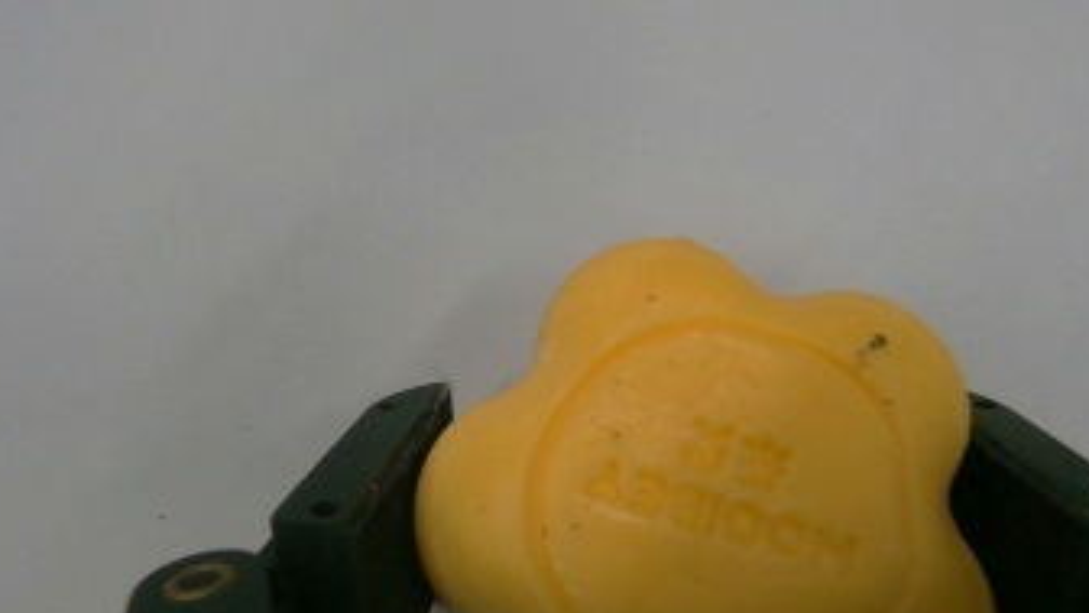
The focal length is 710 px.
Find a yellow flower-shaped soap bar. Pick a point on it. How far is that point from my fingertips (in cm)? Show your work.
Where the fingertips would meet: pixel (663, 436), depth ≈ 11.4 cm
Yellow flower-shaped soap bar: pixel (685, 527), depth ≈ 6.4 cm
Ahead = object depth − fingertip depth = 6.4 − 11.4 = -5.0 cm
Right of the fingertips ≈ -0.2 cm
Down from the fingertips ≈ 0.5 cm
Distance = √(ahead² + right² + down²) = √((-5.0)² + (-0.2)² + 0.5²) = 5.0 cm
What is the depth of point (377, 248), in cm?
11.8
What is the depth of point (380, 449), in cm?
7.7
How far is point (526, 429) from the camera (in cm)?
6.8
